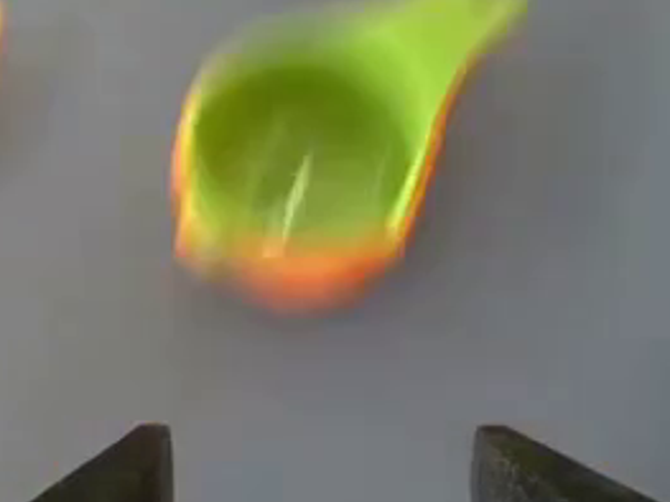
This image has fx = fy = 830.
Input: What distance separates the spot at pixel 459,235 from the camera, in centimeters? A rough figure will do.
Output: 32 centimeters, roughly.
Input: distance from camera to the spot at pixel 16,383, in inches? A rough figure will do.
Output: Estimated at 12 inches.
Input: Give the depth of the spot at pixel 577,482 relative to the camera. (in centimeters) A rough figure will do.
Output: The depth is 9 centimeters.
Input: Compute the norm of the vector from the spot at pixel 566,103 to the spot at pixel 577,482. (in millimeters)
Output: About 272 millimeters, straight-line.
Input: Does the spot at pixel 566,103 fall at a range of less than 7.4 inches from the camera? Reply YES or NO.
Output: NO
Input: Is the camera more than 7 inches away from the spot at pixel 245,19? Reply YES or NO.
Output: YES
